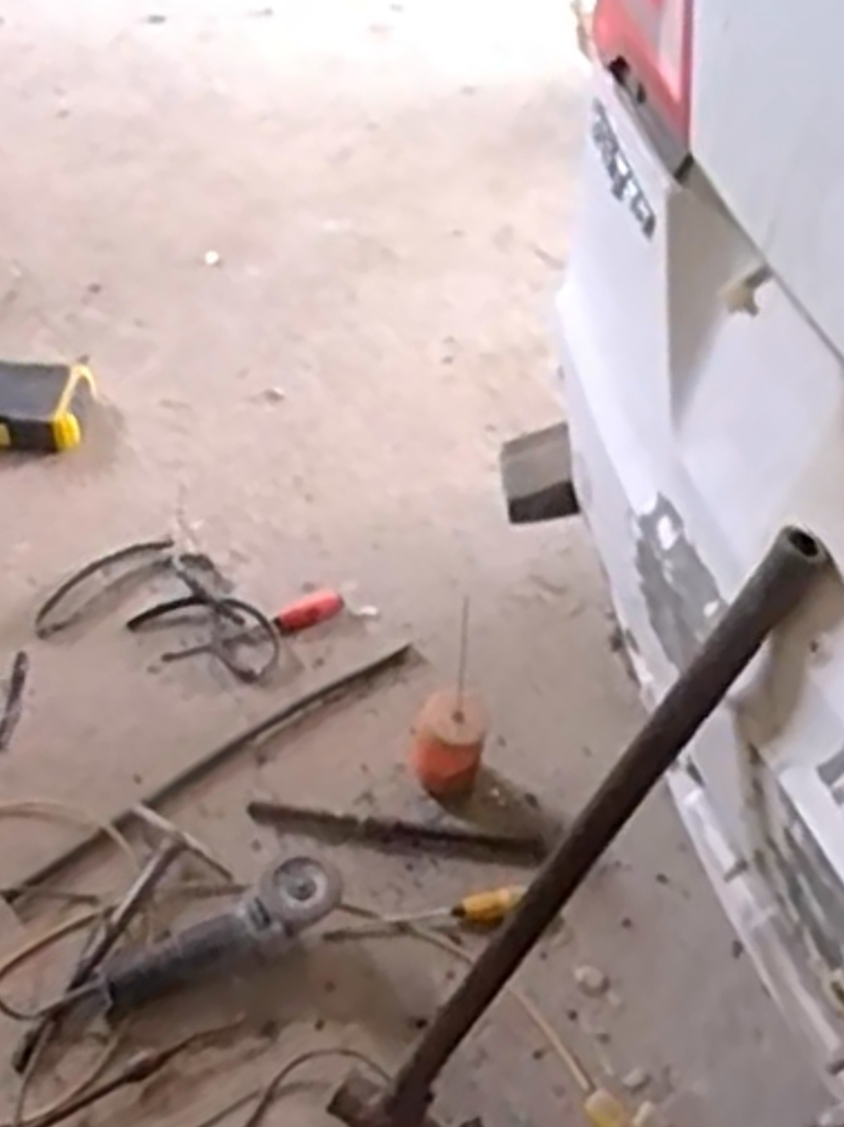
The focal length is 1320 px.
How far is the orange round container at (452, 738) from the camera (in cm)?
162.0
